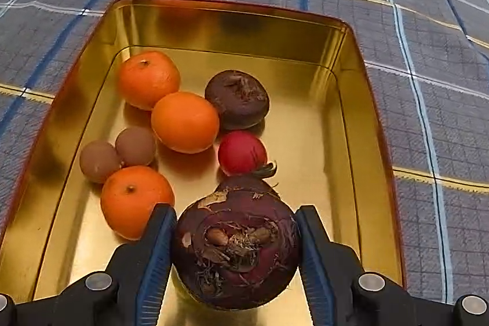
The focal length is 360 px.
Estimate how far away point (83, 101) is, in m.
0.214
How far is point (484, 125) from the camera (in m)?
0.262
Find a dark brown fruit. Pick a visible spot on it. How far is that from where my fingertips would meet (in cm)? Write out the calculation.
Where the fingertips would meet: pixel (233, 214), depth ≈ 13.1 cm
Dark brown fruit: pixel (239, 98), depth ≈ 22.2 cm
Ahead = object depth − fingertip depth = 22.2 − 13.1 = 9.1 cm
Right of the fingertips ≈ 0.4 cm
Down from the fingertips ≈ -4.9 cm
Straight-line distance = √(ahead² + right² + down²) = √(9.1² + 0.4² + (-4.9)²) = 10.3 cm
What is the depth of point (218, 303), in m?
0.099
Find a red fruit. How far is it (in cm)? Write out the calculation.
Pixel: (243, 153)
Opposite edges: (218, 155), (265, 148)
Size in the image = √((265 − 218)² + (155 − 148)²) = 48 px
Physical size ≈ 2.7 cm
Distance = focal length × physical size / size in the image = 360 × 2.7 / 48 = 20.3 cm
